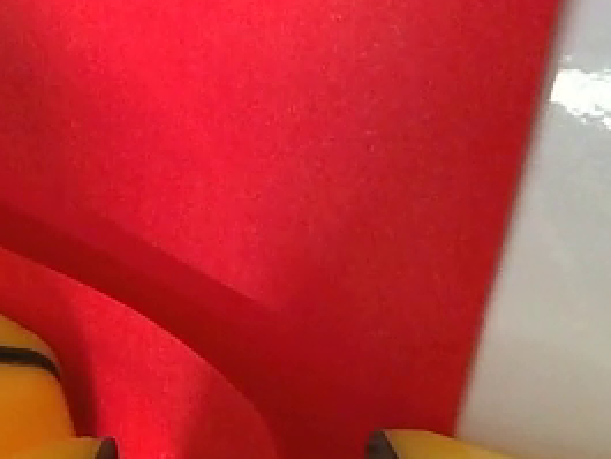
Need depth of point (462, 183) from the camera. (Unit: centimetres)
8.9 cm.
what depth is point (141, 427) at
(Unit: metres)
0.115 m.
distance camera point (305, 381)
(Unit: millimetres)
102 mm.
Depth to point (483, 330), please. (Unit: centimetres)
9.0 cm.
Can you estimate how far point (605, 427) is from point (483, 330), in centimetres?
1.3 cm.
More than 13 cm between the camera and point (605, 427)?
No.
